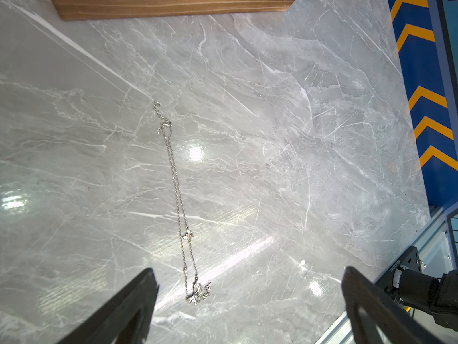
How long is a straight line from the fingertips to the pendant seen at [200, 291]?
6.5 in

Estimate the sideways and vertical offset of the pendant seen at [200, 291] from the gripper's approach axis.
left 2.3 in, down 5.3 in

